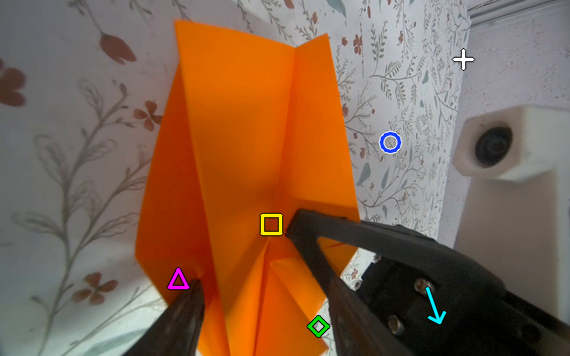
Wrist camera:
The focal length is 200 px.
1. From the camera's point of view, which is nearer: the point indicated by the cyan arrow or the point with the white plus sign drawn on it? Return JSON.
{"value": "point indicated by the cyan arrow"}
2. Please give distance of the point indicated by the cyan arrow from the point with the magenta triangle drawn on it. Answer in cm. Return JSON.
{"value_cm": 11.5}
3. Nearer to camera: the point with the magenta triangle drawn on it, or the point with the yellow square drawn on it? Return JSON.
{"value": "point with the magenta triangle drawn on it"}
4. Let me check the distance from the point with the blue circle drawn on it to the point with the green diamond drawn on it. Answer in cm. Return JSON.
{"value_cm": 22.8}
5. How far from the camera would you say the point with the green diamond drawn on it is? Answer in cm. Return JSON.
{"value_cm": 20.8}
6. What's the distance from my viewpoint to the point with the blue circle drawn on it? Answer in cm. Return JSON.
{"value_cm": 26.7}
